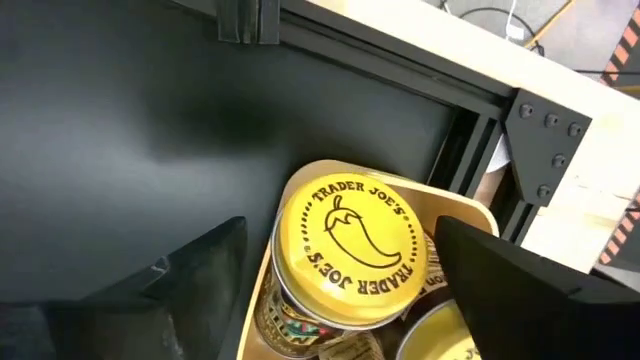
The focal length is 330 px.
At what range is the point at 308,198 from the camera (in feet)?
0.33

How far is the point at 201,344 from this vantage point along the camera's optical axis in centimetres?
7.3

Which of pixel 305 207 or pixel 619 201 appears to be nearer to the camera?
pixel 305 207

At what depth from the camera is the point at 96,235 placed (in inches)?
6.67

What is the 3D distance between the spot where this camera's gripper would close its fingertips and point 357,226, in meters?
0.01

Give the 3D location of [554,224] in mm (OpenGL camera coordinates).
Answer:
(182, -36, -248)

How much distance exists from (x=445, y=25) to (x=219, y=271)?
0.17 meters

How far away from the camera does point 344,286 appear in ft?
0.29

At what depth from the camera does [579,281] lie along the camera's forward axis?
64 mm

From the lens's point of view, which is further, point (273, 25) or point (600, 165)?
point (600, 165)

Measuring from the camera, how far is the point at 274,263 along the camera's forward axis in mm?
98

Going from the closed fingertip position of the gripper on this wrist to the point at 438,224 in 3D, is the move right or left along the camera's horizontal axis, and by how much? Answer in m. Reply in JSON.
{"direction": "right", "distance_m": 0.029}

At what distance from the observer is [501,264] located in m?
0.07

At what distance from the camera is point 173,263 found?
2.80 inches

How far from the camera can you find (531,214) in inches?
8.37

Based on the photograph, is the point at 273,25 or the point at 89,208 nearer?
the point at 273,25

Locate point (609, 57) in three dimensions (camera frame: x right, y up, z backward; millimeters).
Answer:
(1080, 446, -1192)

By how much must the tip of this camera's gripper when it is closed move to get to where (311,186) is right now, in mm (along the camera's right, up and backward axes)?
(-12, 16, 7)

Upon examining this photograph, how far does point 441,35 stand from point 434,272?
136 millimetres

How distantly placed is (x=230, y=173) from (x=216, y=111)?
3.3 cm

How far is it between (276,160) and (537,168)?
0.16m

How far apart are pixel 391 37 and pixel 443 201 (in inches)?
3.22

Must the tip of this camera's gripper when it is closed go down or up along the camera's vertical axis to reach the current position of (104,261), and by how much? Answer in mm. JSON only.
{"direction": "down", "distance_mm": 27}

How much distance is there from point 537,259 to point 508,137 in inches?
5.23

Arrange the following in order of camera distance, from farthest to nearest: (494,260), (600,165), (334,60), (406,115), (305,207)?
(600,165)
(406,115)
(334,60)
(305,207)
(494,260)

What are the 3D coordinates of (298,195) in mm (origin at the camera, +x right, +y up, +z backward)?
(-6, -5, -100)

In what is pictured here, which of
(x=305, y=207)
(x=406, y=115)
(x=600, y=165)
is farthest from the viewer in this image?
(x=600, y=165)
